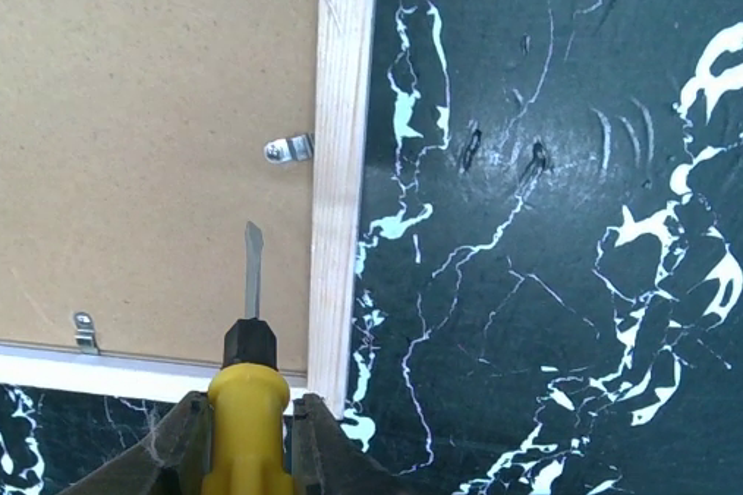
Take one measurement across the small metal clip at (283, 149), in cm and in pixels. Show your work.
Actual size: about 1.6 cm
Opposite edges: (264, 152), (312, 146)
Size in the image = sqrt((312 - 264)^2 + (152 - 146)^2) = 48 px
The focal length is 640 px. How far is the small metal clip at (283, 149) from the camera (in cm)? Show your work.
Depth = focal length * actual size / size in the image = 640 * 1.6 / 48 = 21.3 cm
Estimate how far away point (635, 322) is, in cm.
23.2
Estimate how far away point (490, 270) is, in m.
0.230
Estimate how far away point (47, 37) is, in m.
0.200
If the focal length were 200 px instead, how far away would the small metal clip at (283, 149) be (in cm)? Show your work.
Depth = focal length * actual size / size in the image = 200 * 1.6 / 48 = 6.7 cm
